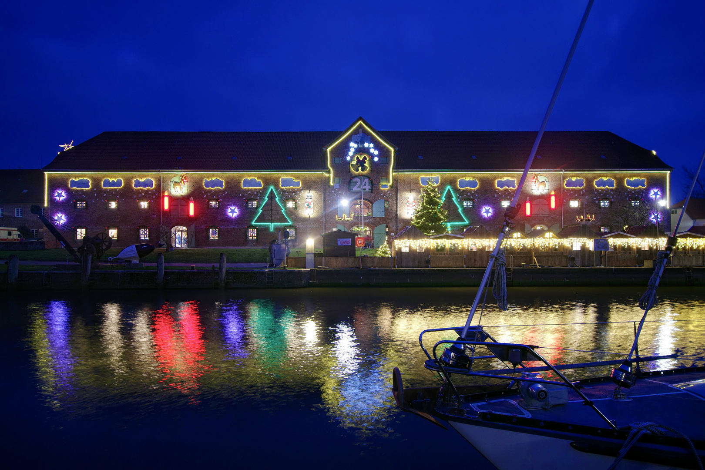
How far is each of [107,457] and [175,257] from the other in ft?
113

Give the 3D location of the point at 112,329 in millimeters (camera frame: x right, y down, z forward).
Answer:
(-8593, 3380, 16984)

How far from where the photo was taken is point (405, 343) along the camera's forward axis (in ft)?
46.9

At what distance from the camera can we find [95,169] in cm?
4756

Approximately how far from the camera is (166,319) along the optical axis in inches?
744

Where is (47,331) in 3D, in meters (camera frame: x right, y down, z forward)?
(-10.65, 3.38, 16.55)

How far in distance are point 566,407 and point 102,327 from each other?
16.3m

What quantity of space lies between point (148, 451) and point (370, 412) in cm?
379

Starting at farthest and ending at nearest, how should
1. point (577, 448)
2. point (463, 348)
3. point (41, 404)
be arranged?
point (41, 404), point (463, 348), point (577, 448)

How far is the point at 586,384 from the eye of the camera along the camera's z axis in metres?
7.35

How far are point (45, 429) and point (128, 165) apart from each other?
44.9m

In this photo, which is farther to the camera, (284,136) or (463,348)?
(284,136)

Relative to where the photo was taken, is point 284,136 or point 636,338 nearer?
point 636,338

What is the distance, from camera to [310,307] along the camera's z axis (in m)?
21.7

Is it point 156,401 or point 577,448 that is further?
point 156,401

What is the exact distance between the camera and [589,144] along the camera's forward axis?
52125 mm

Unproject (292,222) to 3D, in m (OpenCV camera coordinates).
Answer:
(-6.10, -1.25, 47.91)

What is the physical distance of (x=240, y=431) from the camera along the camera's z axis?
8.09 m

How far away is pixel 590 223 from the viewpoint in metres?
44.2

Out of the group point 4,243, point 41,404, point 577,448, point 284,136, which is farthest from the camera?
point 284,136

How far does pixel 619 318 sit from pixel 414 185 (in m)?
31.1

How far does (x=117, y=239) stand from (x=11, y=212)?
3088cm

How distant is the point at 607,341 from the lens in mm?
14297
